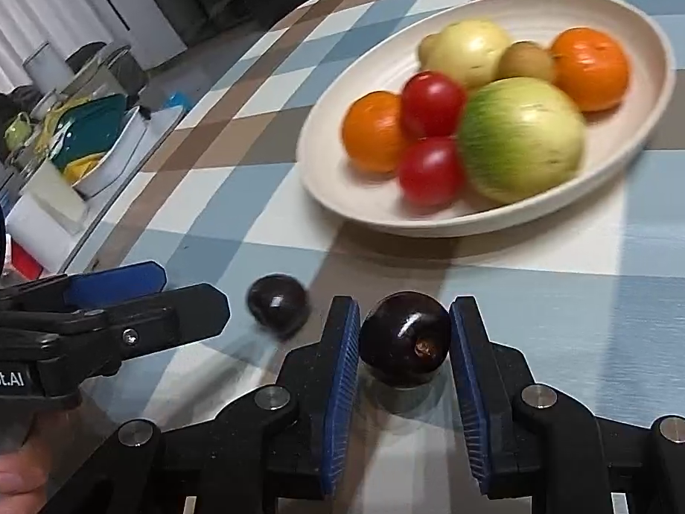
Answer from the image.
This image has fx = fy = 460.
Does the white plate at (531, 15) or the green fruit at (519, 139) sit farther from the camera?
white plate
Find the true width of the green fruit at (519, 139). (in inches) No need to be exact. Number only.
2
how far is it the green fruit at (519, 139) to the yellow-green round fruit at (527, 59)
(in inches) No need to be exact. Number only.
2
